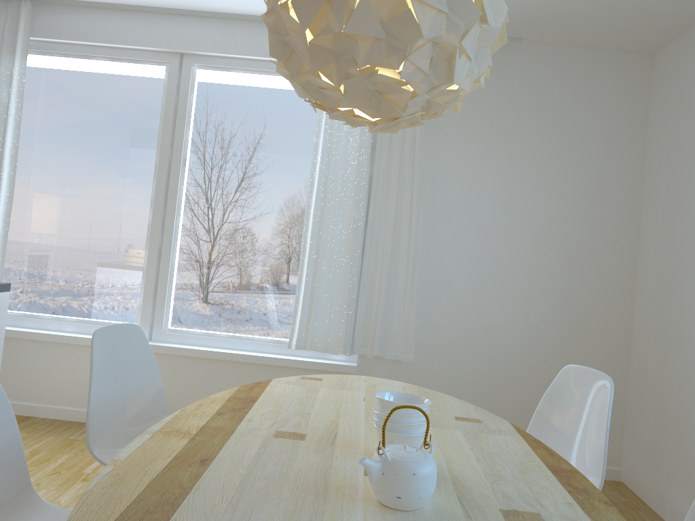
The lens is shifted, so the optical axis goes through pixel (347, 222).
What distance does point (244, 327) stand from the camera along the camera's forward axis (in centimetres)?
395

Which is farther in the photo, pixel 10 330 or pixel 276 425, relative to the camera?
pixel 10 330

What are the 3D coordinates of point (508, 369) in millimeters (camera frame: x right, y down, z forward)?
(1013, 926, 3790)

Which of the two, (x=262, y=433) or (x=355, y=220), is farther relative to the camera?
(x=355, y=220)

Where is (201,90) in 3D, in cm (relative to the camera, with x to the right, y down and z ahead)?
(-98, -89, 403)

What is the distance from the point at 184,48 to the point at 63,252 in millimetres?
1576

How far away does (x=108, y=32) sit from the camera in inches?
157

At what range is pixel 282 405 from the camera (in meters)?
2.01

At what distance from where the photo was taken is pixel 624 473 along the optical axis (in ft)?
12.2

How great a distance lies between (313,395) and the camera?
7.19 ft

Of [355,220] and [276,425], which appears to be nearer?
[276,425]

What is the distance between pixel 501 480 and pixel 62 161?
3.58m

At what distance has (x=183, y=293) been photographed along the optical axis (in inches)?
156

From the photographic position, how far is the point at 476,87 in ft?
5.22

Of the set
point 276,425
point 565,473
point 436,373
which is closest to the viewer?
point 565,473

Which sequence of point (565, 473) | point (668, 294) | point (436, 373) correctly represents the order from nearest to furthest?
1. point (565, 473)
2. point (668, 294)
3. point (436, 373)

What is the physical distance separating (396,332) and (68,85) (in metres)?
2.74

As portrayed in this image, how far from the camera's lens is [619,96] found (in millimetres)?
3849

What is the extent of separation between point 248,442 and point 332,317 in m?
2.13

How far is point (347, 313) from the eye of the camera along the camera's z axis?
370cm

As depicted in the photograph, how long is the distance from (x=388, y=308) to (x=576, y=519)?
8.02 feet

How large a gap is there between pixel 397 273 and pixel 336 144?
0.90m

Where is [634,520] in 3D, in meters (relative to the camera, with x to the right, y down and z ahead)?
(1.51, 1.56, 3.15)
